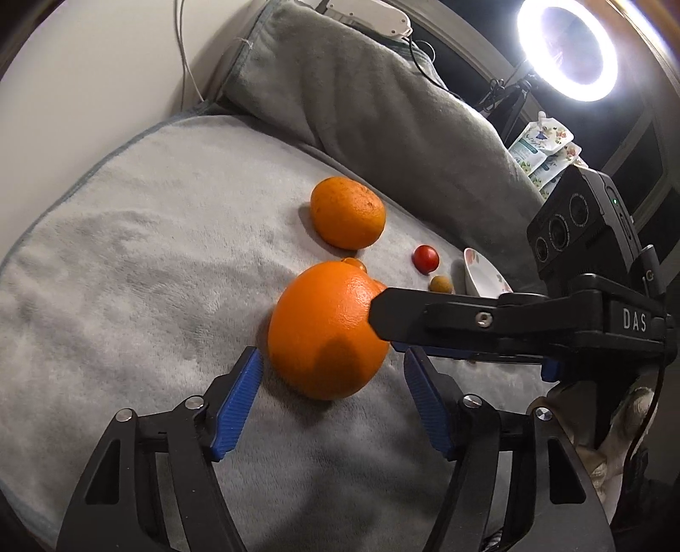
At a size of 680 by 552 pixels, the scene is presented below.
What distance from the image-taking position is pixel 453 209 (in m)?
0.383

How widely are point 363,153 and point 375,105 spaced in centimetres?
7.5

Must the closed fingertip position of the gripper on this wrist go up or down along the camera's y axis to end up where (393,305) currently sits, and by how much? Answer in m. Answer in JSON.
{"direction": "up", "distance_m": 0.027}

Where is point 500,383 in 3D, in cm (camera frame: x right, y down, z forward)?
(20.1, 12.3, 25.3)

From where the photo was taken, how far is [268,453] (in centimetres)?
10.4

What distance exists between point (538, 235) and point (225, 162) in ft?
0.923

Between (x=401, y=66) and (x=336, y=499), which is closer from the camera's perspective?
(x=336, y=499)

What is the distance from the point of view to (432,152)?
319 millimetres

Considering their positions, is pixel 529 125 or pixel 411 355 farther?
pixel 529 125

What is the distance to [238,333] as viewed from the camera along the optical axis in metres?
0.137

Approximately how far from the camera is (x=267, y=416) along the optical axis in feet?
0.382

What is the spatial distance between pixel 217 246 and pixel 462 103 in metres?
0.370

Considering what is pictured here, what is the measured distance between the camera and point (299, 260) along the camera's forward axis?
0.201 meters

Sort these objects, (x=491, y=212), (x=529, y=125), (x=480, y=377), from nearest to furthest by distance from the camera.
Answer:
(x=480, y=377)
(x=491, y=212)
(x=529, y=125)

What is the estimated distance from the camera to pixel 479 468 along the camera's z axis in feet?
0.147

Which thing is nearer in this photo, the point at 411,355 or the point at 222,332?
the point at 411,355

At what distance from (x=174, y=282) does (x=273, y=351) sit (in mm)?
72

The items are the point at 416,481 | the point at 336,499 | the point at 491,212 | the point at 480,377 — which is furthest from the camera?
the point at 491,212

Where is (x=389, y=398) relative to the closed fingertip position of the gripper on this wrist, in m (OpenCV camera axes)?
(0.037, 0.045, 0.033)

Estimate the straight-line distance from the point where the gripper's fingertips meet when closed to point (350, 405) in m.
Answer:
0.044

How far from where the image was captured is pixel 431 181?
354 millimetres

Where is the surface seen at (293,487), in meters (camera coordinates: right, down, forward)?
(-0.020, 0.101, 0.097)

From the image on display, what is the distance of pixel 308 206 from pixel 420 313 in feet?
0.659

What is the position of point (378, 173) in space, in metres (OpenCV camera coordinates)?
(0.065, -0.163, 0.363)

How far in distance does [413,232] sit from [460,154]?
0.141 meters

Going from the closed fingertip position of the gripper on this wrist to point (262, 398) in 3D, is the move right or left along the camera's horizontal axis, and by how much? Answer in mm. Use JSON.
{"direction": "left", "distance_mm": 37}

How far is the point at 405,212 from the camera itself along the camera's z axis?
1.293 ft
